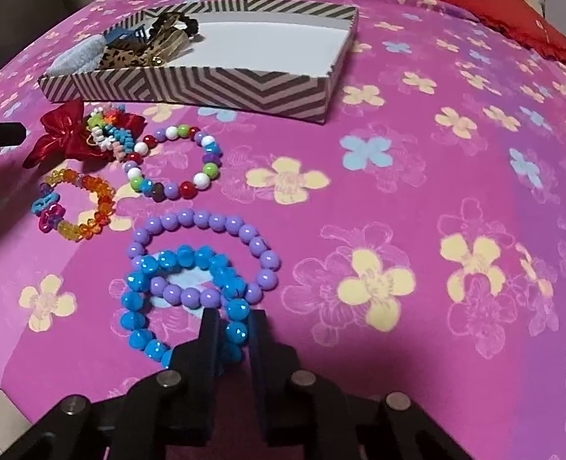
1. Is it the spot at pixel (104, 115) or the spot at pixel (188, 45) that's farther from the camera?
the spot at pixel (188, 45)
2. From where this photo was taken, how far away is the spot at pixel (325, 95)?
18.8 cm
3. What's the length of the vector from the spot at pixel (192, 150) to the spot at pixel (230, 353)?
13.7 cm
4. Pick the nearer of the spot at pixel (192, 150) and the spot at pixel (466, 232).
the spot at pixel (466, 232)
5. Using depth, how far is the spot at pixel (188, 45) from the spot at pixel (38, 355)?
35.0 cm
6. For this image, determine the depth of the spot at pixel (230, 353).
11.6 cm
